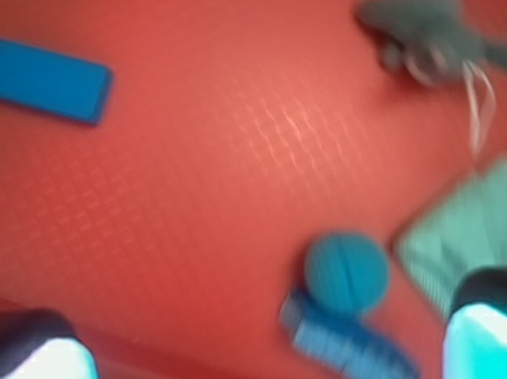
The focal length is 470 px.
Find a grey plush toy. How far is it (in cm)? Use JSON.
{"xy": [428, 37], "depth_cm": 22.9}
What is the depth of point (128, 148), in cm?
24.2
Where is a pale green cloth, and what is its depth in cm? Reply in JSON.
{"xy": [476, 229], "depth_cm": 23.8}
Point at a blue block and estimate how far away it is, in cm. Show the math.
Pixel: (20, 73)
Endpoints: (37, 109), (53, 51)
Size in pixels = sqrt((53 - 37)^2 + (109 - 51)^2) = 60 px
Real size: about 3.0 cm
Depth = focal length * real size / size in pixels = 470 * 3.0 / 60 = 23.5 cm
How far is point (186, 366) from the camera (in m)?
0.23
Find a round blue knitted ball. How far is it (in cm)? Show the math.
Pixel: (345, 265)
Endpoints: (305, 273), (388, 273)
Size in pixels = 388 - 305 = 83 px
Real size: about 3.8 cm
Depth = focal length * real size / size in pixels = 470 * 3.8 / 83 = 21.5 cm
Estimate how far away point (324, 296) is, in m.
0.22
